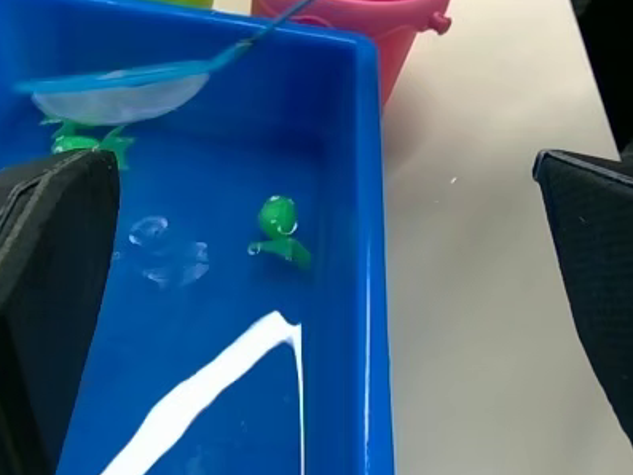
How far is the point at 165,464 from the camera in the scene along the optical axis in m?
0.22

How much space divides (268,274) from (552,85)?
28.6 centimetres

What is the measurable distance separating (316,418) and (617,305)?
6.70 inches

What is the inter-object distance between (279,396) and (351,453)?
2.61 inches

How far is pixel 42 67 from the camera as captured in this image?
30.0 centimetres

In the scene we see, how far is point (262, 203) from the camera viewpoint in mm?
305

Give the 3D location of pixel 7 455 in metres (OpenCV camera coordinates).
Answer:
(-0.032, 0.023, 0.065)

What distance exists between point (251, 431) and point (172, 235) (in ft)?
0.31

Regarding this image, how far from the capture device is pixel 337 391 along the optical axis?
0.705ft

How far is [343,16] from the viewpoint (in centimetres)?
29.7

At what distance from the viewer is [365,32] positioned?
0.994 feet

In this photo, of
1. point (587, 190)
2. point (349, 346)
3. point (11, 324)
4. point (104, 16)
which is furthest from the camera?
point (104, 16)

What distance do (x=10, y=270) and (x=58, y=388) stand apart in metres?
0.02

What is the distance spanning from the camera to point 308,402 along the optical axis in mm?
245

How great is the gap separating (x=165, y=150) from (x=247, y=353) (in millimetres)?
120

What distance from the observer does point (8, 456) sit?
65mm

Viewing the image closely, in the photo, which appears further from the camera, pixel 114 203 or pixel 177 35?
pixel 177 35

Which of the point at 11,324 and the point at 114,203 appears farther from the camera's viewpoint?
the point at 114,203

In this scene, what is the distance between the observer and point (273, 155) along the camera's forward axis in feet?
1.07

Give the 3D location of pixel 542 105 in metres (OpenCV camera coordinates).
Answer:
(0.154, -0.090, 0.432)

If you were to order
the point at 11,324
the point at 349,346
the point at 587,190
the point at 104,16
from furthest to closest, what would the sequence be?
the point at 104,16 > the point at 349,346 > the point at 587,190 > the point at 11,324

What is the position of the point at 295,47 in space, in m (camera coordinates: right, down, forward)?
(-0.010, -0.091, 0.295)
